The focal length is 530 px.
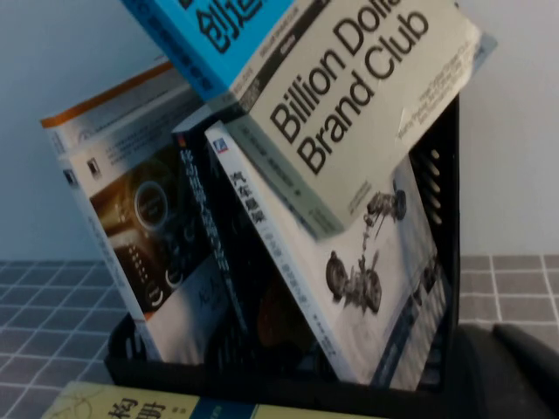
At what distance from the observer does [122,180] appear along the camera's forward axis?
366 millimetres

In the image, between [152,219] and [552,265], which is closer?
[152,219]

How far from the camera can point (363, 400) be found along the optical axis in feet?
1.114

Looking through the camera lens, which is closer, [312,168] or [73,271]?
[312,168]

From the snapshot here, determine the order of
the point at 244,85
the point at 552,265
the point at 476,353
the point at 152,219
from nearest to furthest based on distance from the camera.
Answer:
the point at 476,353, the point at 244,85, the point at 152,219, the point at 552,265

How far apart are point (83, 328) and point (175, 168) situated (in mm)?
250

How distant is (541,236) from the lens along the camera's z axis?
21.71 inches

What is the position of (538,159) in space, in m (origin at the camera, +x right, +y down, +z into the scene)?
(0.246, -0.058, 0.506)

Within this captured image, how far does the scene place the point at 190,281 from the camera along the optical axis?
435 millimetres

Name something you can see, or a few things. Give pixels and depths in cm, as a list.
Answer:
- books [262,262]: 41.6 cm

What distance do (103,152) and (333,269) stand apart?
169 mm

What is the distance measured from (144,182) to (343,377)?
194 millimetres

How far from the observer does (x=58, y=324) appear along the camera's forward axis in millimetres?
576

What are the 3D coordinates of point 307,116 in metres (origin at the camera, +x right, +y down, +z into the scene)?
(0.016, -0.057, 0.289)

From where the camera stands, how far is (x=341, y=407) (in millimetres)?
348

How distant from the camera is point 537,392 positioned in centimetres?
8.8

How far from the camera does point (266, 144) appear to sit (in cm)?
28.3

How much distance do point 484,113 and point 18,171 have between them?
0.542 m
